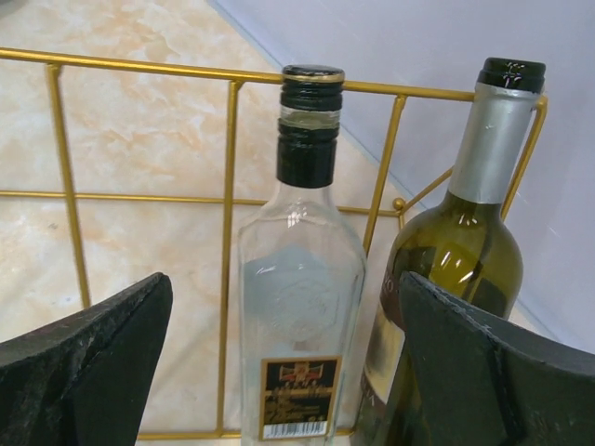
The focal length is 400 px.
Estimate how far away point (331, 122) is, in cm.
18.3
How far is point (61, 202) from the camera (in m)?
0.354
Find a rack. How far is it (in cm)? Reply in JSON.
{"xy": [53, 60], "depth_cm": 18.1}
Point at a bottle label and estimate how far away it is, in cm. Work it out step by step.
Position in the image: (299, 378)
Opposite edges: (261, 398), (335, 398)
Size in pixels = 335 - 261 = 74 px
Physical size ≈ 4.4 cm
Distance = focal length * physical size / size in pixels = 400 * 4.4 / 74 = 23.8 cm
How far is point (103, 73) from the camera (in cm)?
39.2
